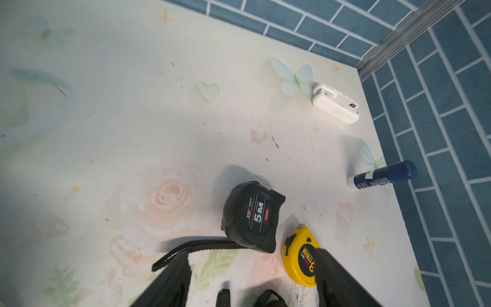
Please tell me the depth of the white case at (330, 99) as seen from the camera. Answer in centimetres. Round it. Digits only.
33

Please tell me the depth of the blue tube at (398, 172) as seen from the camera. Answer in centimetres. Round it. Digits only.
25

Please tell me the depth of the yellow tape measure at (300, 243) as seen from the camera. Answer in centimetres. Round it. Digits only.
22

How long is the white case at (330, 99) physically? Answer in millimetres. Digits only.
105

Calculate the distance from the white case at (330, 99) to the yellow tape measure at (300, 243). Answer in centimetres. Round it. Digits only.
25

